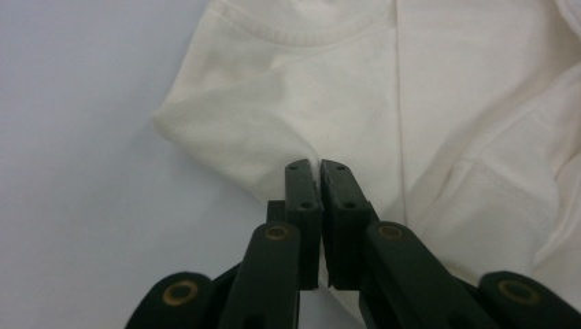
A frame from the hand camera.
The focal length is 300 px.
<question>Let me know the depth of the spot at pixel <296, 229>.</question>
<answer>0.073m</answer>
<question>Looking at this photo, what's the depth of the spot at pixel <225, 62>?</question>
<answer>0.149m</answer>
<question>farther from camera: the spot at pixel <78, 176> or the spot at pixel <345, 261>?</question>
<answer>the spot at pixel <78, 176></answer>
